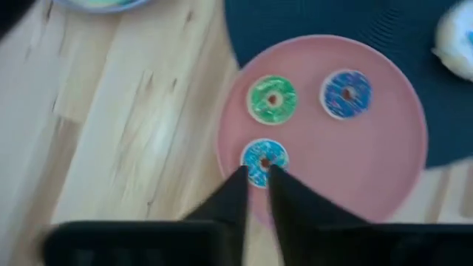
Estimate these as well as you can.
Question: Would panning the wrist camera slightly left bring the small blue sprinkled donut located at [345, 89] nearer the image centre?
Answer: No.

Question: Using column numbers that increase to the right, is the column of the green donut located at [271, 98] the smaller number compared with the small blue sprinkled donut located at [345, 89]?
Answer: Yes.

